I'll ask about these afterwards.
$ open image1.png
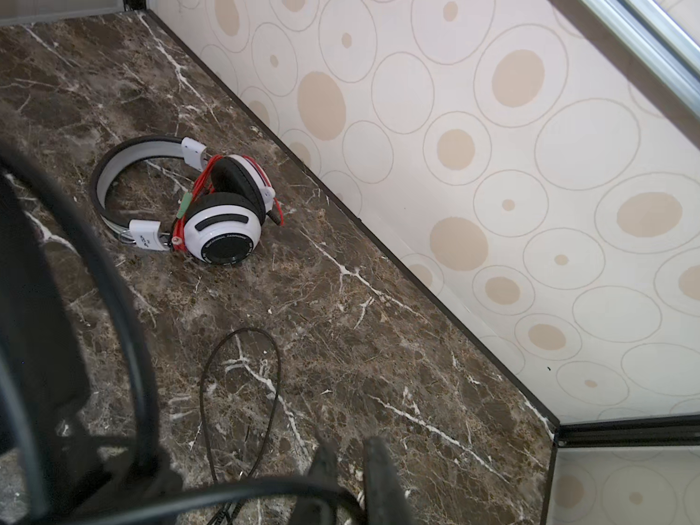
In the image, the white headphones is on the left.
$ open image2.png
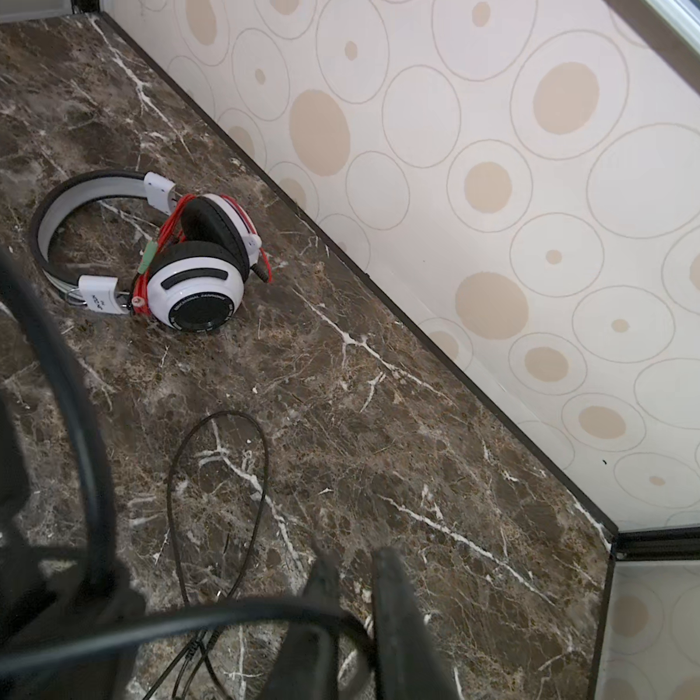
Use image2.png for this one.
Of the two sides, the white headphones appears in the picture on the left.
